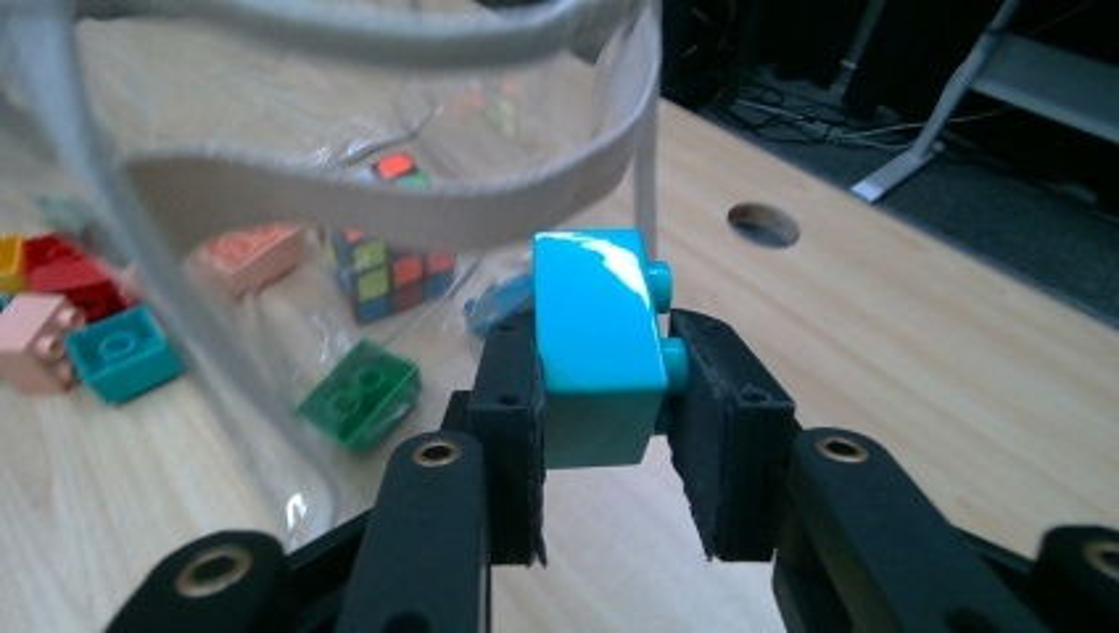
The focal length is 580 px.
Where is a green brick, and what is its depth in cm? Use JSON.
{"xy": [360, 402], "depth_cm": 24.9}
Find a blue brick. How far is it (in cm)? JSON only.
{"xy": [122, 354], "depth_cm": 24.8}
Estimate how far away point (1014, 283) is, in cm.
37.3
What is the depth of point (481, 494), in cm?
6.2
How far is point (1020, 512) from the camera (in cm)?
26.0
